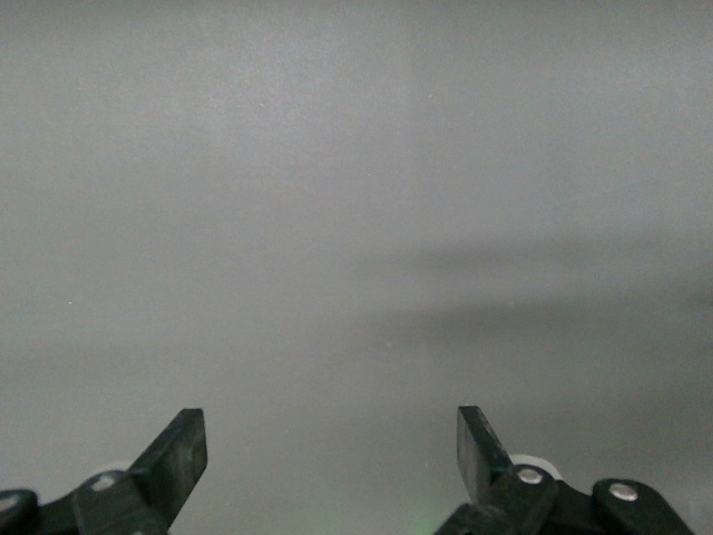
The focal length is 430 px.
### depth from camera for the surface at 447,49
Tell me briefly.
The distance between the lens and the surface at 447,49 is 450 mm.

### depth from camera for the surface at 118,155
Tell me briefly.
The distance between the lens and the surface at 118,155 is 484 mm.

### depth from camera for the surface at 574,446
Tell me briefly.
The distance between the lens and the surface at 574,446 is 565 mm.

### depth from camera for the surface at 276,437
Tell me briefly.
The distance between the lens and the surface at 276,437 is 571 mm.

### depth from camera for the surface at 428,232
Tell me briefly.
The distance between the lens and the surface at 428,232 is 499 mm.

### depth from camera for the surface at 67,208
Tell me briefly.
The distance between the lens and the surface at 67,208 is 500 mm.

